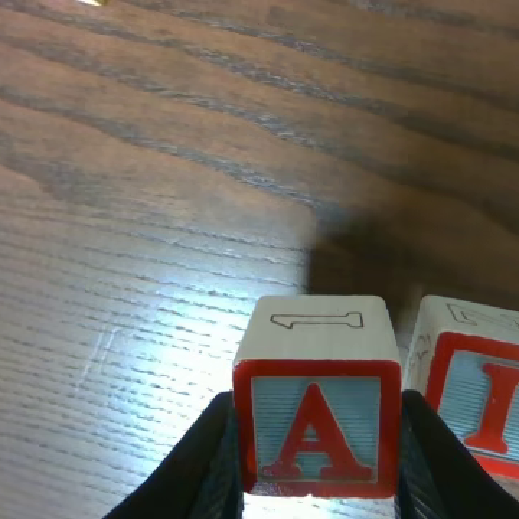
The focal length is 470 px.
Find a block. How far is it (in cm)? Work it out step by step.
Position in the image: (317, 369)
Endpoints: (234, 396), (400, 396)
Size in pixels = 400 - 234 = 166 px
True size ≈ 2.9 cm
Distance from the camera = focal length · true size / size in pixels = 470 · 2.9 / 166 = 8.2 cm
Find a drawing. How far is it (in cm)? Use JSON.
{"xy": [352, 317], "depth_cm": 9.8}
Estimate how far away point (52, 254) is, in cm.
13.9
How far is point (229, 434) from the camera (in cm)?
8.0
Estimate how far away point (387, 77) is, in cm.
11.9
